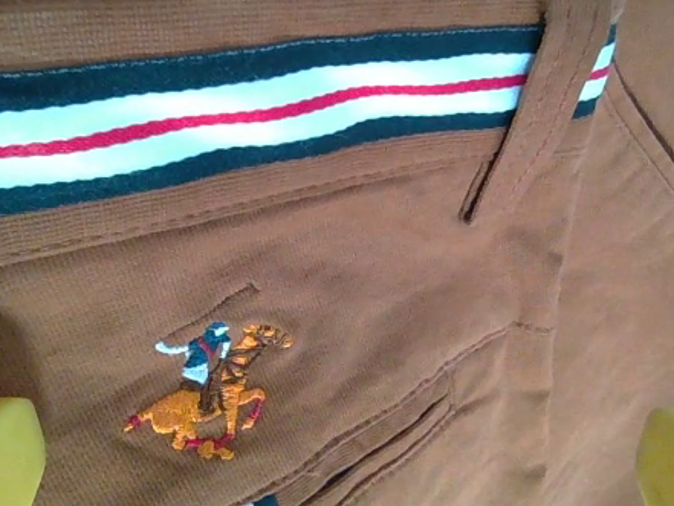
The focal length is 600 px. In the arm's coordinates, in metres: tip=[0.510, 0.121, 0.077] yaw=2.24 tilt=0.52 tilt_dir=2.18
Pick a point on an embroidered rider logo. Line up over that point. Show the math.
Embroidered rider logo: at (213, 392)
Where the gripper would land: (254, 310)
Error right in the image ~ -0.011 m
Error up in the image ~ -0.014 m
Image right, in the arm's axes = (cos(yaw), sin(yaw)) = (cos(2.24), sin(2.24)) = (-0.620, 0.784)
Image up, in the arm's axes = (-sin(yaw), cos(yaw)) = (-0.784, -0.620)
Move = error right * image right + error up * image up = -0.011 * (-0.620, 0.784) + (-0.014) * (-0.784, -0.620) = (0.018, 0.000) m
Goal = tip + move = (0.510, 0.121) + (0.018, 0.000) = (0.528, 0.121) m
Distance to move = sqrt(0.018**2 + 0.000**2) = 0.018 m
Lined up before the move (within 0.02 m)? 0.018 < 0.02, so yes
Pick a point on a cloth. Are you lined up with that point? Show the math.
Cloth: at (369, 162)
Where the gripper would land: (254, 310)
Error right in the image ~ 0.027 m
Error up in the image ~ 0.026 m
Image right, in the arm's axes = (cos(yaw), sin(yaw)) = (cos(2.24), sin(2.24)) = (-0.620, 0.784)
Image up, in the arm's axes = (-sin(yaw), cos(yaw)) = (-0.784, -0.620)
Move = error right * image right + error up * image up = 0.027 * (-0.620, 0.784) + 0.026 * (-0.784, -0.620) = (-0.037, 0.005) m
Goal = tip + move = (0.510, 0.121) + (-0.037, 0.005) = (0.473, 0.126) m
Distance to move = sqrt((-0.037)**2 + 0.005**2) = 0.037 m
Lined up (within 0.02 m)? 0.037 >= 0.02, so no
